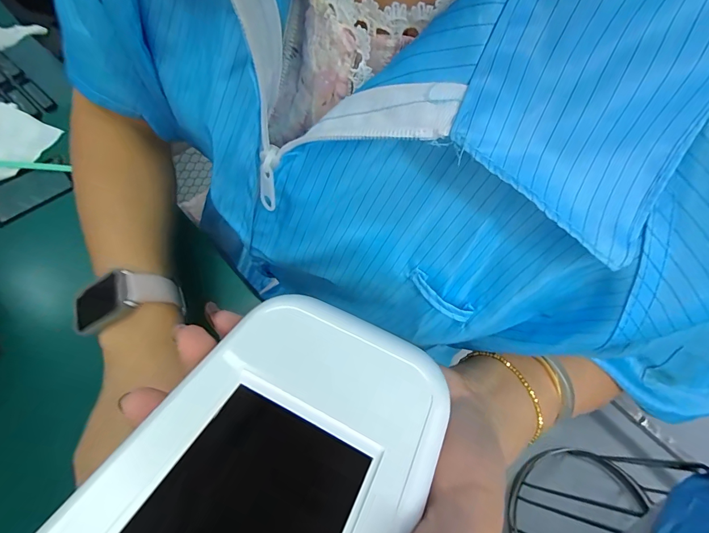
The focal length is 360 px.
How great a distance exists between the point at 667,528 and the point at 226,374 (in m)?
0.622

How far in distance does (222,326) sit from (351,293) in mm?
98

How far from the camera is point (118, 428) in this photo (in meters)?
0.215

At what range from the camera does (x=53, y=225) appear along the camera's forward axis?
386mm

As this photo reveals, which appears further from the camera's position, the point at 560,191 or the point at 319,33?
the point at 319,33

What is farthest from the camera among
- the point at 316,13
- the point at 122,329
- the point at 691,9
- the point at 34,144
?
the point at 34,144

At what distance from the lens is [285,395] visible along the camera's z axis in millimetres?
135

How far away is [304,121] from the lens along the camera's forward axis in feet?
0.599

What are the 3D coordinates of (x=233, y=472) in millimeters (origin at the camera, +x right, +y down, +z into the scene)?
(-39, 67, 120)

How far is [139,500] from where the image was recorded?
104 millimetres

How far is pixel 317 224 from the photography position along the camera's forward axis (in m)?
0.205

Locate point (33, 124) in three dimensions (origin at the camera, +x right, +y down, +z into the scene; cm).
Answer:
(-36.9, -16.3, 41.6)

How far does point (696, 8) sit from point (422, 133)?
7.9 cm

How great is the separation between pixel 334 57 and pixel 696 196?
0.138m

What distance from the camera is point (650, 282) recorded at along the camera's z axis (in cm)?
13.1

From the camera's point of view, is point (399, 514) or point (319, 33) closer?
point (399, 514)

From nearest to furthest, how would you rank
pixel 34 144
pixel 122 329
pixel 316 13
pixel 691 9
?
pixel 691 9
pixel 316 13
pixel 122 329
pixel 34 144

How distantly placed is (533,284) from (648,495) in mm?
1064

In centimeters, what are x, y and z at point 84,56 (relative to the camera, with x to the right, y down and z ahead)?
(-18.3, -14.2, 24.4)

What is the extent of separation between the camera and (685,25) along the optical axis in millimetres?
101

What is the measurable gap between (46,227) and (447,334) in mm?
424

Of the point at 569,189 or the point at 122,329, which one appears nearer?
the point at 569,189

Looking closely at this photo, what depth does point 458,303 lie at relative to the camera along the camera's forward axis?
192mm
